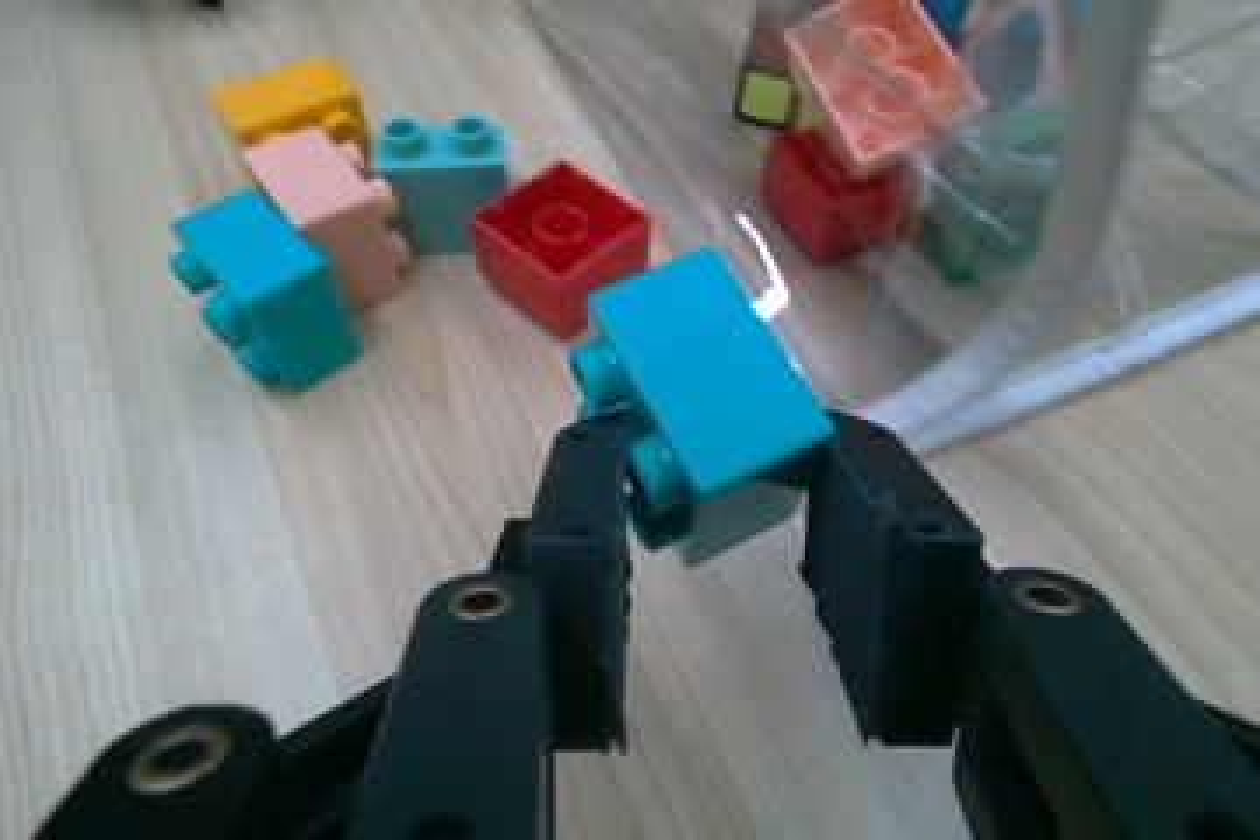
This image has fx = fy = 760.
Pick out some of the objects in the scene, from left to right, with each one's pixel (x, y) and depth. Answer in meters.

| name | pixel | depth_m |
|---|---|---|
| orange toy block | [313, 92] | 0.190 |
| pink toy block | [327, 190] | 0.170 |
| red toy block | [561, 236] | 0.189 |
| red toy block | [831, 211] | 0.195 |
| pink toy block | [883, 85] | 0.189 |

